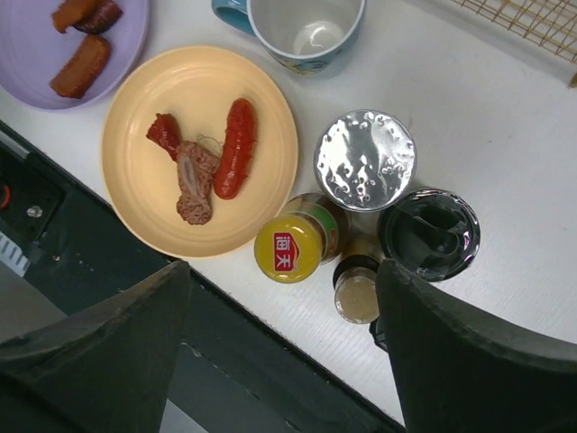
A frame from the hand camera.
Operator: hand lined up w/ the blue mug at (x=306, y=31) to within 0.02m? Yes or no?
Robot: No
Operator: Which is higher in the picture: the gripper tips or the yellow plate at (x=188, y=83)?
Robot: The yellow plate at (x=188, y=83)
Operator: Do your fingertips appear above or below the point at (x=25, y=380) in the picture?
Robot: Above
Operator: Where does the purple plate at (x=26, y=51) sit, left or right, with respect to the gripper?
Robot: Left
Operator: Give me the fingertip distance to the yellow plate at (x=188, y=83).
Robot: Around 0.291m
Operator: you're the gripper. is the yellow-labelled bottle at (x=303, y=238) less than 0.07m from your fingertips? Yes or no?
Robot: Yes
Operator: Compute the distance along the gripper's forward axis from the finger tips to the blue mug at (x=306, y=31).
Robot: Around 0.283m
